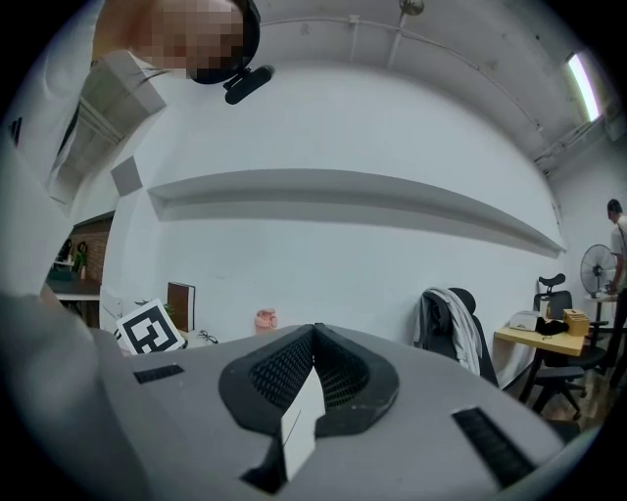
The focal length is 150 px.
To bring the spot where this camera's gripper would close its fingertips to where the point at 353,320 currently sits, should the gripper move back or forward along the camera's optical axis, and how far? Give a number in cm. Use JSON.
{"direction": "forward", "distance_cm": 45.5}

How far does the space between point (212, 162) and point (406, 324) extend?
3.679ft

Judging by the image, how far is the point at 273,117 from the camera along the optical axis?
0.58m

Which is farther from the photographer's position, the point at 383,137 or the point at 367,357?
the point at 383,137

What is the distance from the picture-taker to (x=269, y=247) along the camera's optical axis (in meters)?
0.62

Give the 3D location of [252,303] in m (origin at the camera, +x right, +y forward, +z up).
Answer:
(-0.260, 0.579, -0.221)

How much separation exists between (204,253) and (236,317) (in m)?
0.34

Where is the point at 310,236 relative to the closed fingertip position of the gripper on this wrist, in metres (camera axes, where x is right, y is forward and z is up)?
(-0.010, 0.518, 0.117)

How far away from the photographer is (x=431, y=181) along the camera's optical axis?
49.6 cm

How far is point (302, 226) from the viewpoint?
2.073 ft

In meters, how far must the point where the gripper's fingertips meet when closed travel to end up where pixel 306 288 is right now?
0.49

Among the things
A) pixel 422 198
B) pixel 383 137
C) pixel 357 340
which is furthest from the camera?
pixel 422 198

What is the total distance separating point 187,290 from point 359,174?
885mm

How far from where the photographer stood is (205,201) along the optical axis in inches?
26.31

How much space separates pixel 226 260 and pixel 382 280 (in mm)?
687

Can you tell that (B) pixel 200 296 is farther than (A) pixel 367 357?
Yes

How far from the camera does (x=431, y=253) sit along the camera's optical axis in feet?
1.97

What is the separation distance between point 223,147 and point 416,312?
45.79 inches

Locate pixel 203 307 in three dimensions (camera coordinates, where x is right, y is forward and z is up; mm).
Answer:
(-519, 575, -265)

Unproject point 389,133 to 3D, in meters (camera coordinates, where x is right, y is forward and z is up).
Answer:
(0.356, 0.548, 0.559)

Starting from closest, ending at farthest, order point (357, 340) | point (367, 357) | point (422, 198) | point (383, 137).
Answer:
1. point (367, 357)
2. point (357, 340)
3. point (383, 137)
4. point (422, 198)

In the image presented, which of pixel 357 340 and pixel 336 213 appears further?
pixel 336 213

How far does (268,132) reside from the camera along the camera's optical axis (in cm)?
55.2

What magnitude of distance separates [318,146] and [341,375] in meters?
0.68

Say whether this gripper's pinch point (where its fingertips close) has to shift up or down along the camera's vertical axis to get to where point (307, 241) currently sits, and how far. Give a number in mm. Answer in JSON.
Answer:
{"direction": "up", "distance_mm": 96}

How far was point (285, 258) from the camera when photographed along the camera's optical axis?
609 mm

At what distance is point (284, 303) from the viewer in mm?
578
